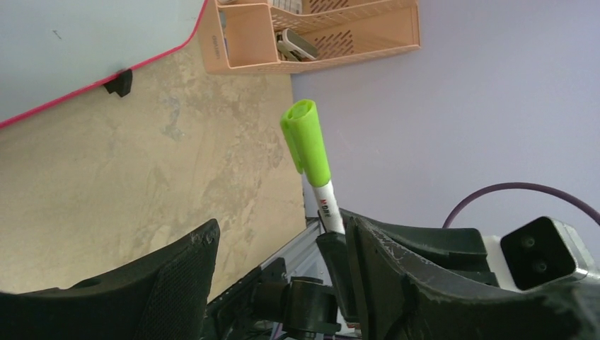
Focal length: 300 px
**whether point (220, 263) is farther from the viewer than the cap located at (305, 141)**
yes

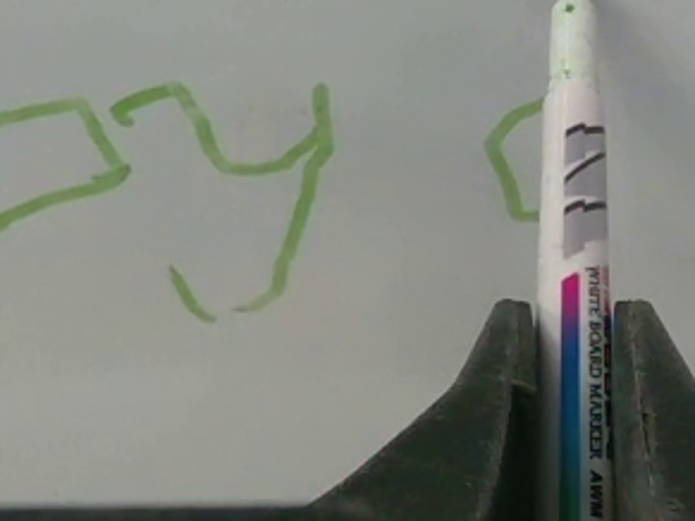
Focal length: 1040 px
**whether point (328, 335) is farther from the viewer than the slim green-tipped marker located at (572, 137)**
yes

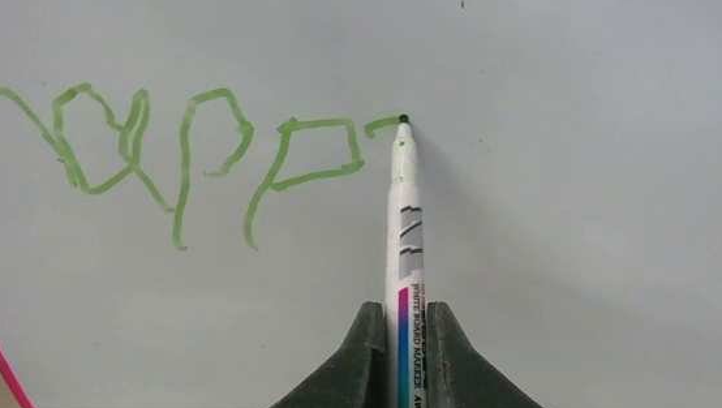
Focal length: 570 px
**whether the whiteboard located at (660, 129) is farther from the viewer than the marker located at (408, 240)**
yes

